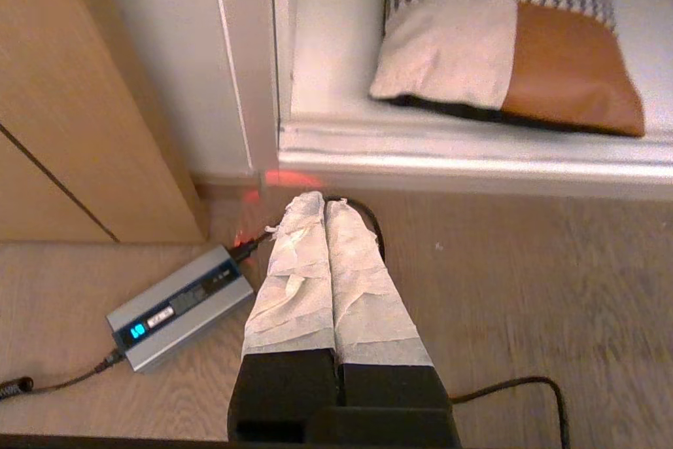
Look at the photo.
> Measure the width of the grey power box from the image.
Options: 5.7 cm | 3.3 cm | 10.0 cm
10.0 cm
> What is the longest measurement of the grey power box?
Options: 5.0 cm | 2.4 cm | 10.2 cm | 21.0 cm
21.0 cm
